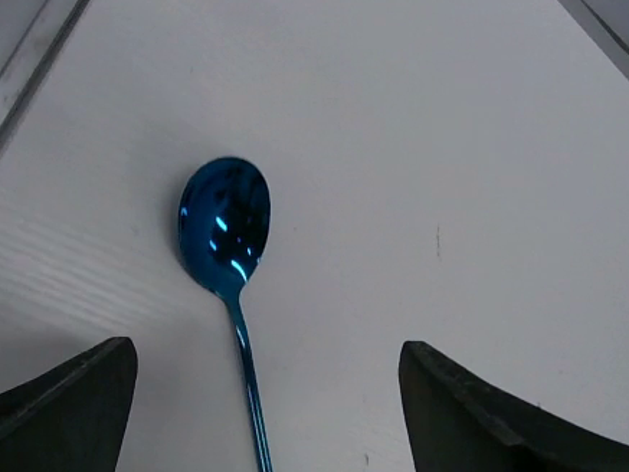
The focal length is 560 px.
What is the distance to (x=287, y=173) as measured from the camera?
9.99 inches

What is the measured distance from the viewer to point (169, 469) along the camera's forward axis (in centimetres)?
20.8

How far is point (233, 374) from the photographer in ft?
0.75

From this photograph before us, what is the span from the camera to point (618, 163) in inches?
15.61

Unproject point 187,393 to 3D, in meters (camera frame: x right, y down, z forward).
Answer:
(-0.050, 0.062, 0.216)

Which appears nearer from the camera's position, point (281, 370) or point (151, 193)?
point (151, 193)

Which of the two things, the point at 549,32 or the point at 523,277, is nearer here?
the point at 523,277

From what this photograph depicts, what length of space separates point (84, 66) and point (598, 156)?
12.73 inches

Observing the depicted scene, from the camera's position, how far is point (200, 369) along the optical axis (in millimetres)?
221

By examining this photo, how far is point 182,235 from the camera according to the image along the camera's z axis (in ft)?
0.70

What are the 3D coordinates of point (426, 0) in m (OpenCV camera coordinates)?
(0.060, -0.125, 0.315)

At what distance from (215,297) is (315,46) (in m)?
0.13

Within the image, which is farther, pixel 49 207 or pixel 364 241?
pixel 364 241

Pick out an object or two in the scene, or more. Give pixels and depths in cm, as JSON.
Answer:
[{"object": "spoon", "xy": [223, 222], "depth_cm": 21.2}]

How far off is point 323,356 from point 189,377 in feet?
0.21

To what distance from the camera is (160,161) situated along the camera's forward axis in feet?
0.73

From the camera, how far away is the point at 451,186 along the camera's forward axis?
308 millimetres

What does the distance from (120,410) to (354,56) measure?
208mm
